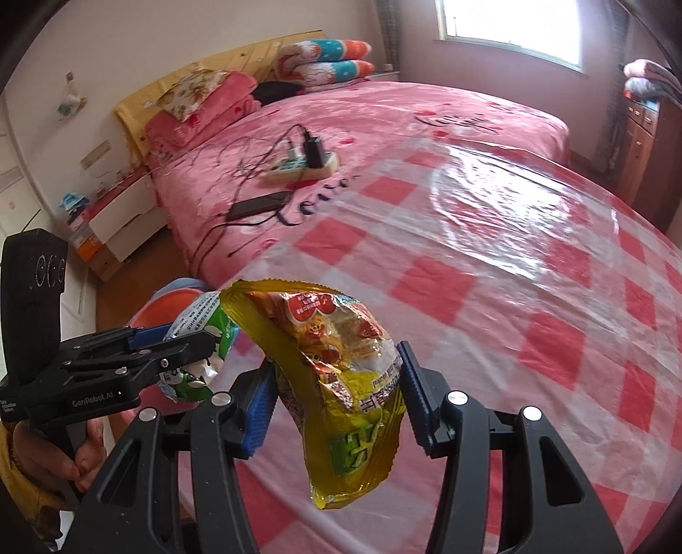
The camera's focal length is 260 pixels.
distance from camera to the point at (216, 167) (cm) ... 78
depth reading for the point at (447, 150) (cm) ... 37
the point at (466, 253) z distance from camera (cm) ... 22
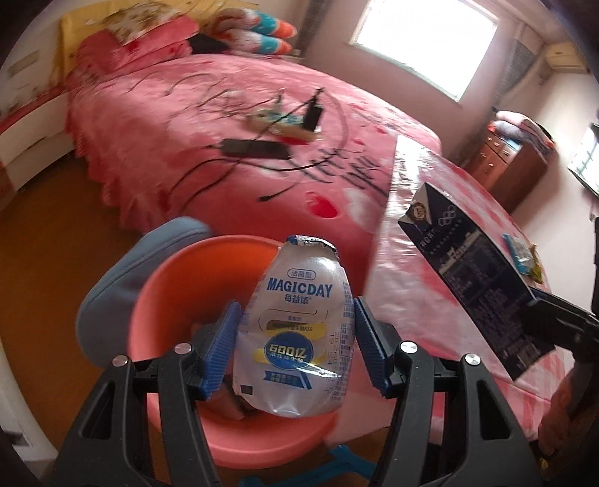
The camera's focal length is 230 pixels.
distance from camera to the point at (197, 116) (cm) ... 46
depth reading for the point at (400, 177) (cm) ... 33
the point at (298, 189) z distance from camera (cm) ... 35
